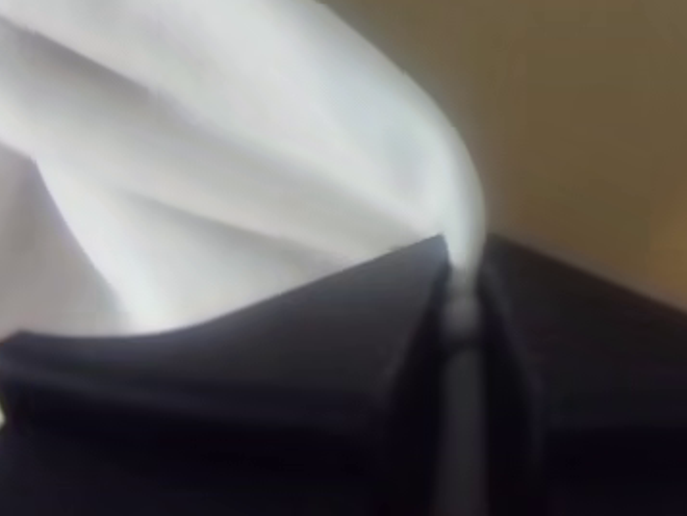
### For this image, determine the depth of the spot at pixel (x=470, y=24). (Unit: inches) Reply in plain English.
The spot at pixel (x=470, y=24) lies at roughly 7.8 in from the camera.

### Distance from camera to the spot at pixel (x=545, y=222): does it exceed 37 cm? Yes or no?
No

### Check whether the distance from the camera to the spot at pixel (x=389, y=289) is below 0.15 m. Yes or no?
Yes

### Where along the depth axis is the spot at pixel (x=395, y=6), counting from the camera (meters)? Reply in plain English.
The distance between the lens and the spot at pixel (x=395, y=6) is 0.204 m.

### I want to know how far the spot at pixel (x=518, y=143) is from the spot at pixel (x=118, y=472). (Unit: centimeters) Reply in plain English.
The real-world distance between the spot at pixel (x=518, y=143) and the spot at pixel (x=118, y=472) is approximately 16.8 cm.

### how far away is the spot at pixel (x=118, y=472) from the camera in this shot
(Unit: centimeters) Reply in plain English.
From where the picture was taken, the spot at pixel (x=118, y=472) is about 4.8 cm away.

